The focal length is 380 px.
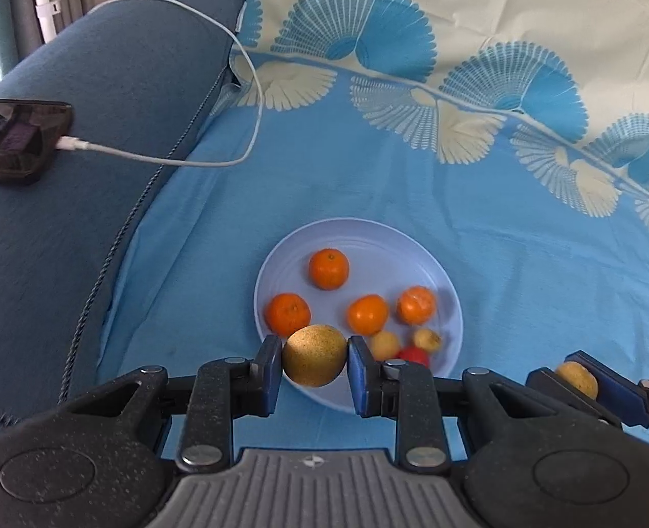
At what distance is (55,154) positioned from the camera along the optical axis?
0.670 feet

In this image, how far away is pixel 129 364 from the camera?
0.928ft

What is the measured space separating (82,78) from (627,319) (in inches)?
27.51

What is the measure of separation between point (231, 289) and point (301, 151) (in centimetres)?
21.0

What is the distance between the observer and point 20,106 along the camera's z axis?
0.201 meters

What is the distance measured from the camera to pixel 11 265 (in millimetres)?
181

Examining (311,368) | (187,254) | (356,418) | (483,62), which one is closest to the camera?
(311,368)

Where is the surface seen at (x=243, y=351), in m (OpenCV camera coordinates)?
(-0.068, 0.074, 0.312)

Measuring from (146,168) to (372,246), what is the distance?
9.46 inches

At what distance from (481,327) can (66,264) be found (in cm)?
38.1

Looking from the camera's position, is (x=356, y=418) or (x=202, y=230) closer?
(x=356, y=418)

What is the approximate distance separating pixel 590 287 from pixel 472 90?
360mm

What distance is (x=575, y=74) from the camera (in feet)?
1.608

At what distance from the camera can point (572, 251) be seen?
1.493 ft

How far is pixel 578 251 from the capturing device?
18.01 inches

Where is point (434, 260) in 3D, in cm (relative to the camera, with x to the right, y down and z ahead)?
(11.2, -0.3, 37.6)

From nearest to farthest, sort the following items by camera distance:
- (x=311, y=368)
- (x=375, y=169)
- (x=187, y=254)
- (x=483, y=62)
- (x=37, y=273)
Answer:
(x=311, y=368), (x=37, y=273), (x=187, y=254), (x=375, y=169), (x=483, y=62)

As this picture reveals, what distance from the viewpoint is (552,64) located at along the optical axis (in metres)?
0.487

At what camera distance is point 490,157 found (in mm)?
528

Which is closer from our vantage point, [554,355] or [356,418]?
[356,418]

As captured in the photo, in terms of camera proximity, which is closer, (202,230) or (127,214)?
(127,214)

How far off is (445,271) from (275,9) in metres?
0.439

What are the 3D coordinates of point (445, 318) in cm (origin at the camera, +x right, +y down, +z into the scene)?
(11.6, 5.3, 35.2)
